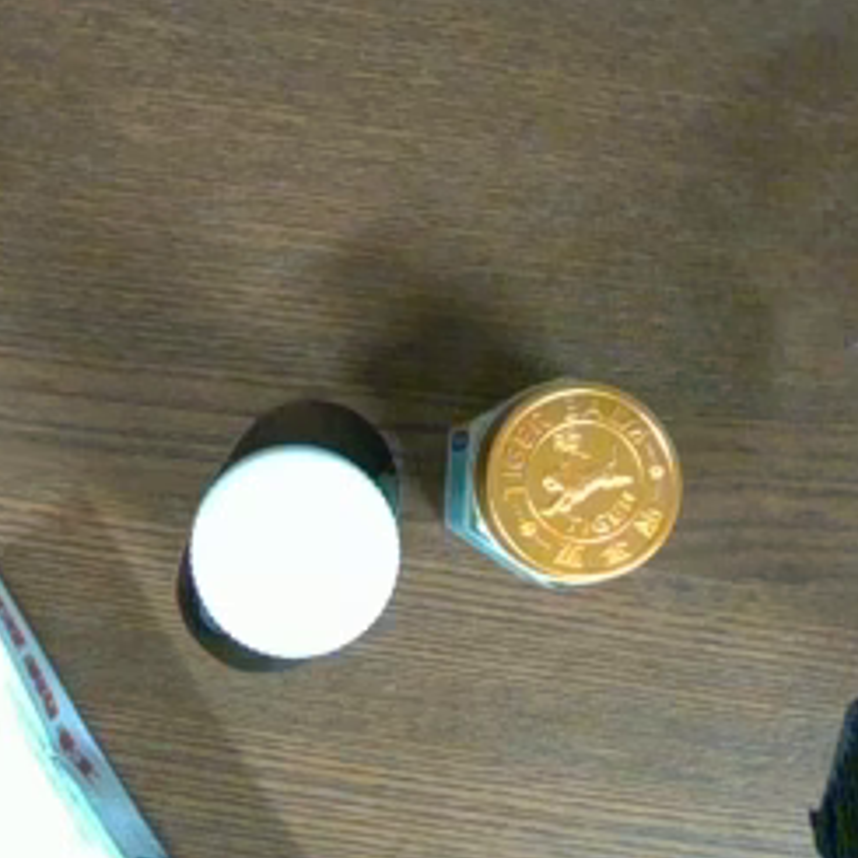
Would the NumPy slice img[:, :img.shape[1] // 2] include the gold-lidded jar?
No
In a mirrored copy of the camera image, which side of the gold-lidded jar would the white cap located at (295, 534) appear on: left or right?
Right
